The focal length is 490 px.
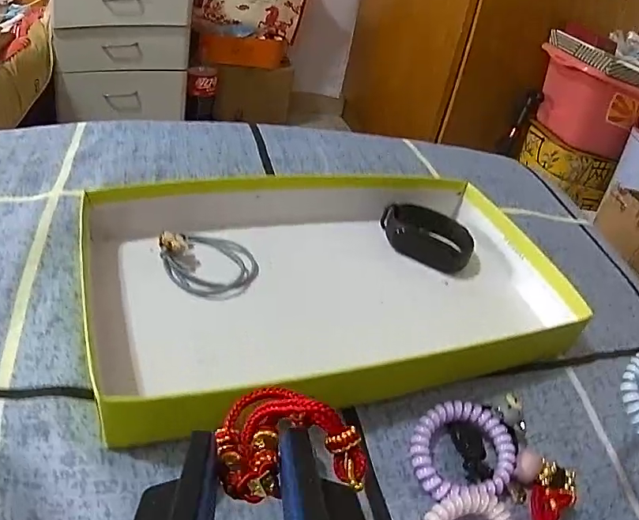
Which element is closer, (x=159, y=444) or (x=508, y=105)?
(x=159, y=444)

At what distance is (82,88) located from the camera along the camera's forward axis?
121.2cm

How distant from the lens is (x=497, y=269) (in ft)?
1.11

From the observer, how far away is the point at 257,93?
1613 mm

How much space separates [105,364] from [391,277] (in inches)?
6.88

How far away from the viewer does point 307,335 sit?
9.60 inches

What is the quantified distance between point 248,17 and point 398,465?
1.60 meters

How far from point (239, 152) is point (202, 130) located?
5.0 centimetres

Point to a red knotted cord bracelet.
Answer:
(253, 431)

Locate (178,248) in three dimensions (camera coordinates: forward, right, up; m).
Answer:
(0.259, -0.077, 0.007)

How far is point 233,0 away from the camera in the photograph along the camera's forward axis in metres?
1.44

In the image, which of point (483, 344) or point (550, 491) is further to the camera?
point (483, 344)

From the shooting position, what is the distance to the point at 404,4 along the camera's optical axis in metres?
1.31

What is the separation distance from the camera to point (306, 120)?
71.99 inches

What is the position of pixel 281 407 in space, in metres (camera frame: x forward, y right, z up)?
(0.124, -0.010, -0.039)

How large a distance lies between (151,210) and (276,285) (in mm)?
88

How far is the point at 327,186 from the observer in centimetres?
32.2

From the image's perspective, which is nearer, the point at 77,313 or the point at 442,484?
the point at 442,484
